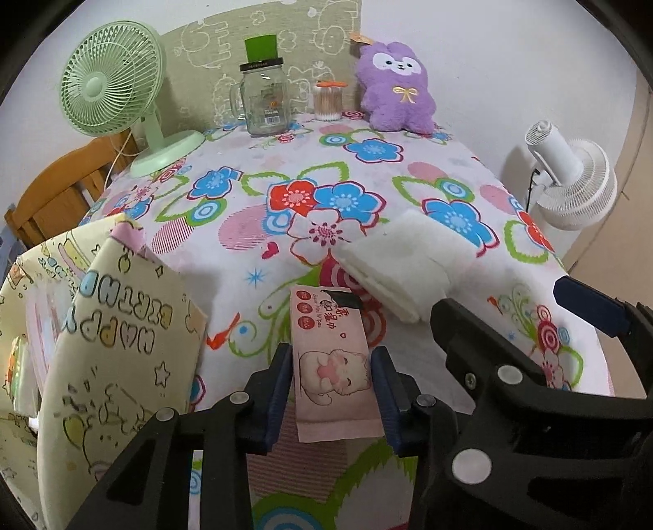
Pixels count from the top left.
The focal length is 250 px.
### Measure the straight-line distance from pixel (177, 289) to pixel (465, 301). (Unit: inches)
7.5in.

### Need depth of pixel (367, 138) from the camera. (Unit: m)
0.363m.

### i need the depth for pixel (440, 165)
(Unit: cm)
30.3cm.

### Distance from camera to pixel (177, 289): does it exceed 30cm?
No.

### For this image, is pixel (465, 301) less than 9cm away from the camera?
No.

